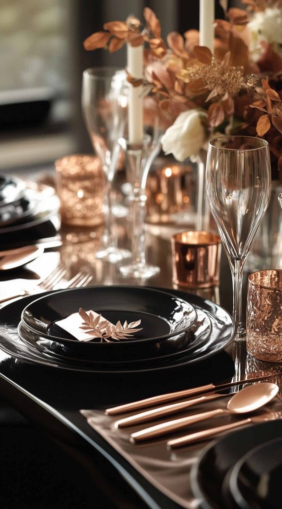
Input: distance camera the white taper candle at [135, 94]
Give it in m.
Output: 1.563 meters
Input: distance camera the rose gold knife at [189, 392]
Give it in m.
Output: 1.121 meters
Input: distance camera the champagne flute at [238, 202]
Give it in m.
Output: 1.245 meters
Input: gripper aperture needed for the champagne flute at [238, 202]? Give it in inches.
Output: 2.7 inches
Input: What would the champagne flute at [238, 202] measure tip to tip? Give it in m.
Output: 0.243 meters
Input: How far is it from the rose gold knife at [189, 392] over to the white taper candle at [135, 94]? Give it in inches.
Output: 23.3 inches
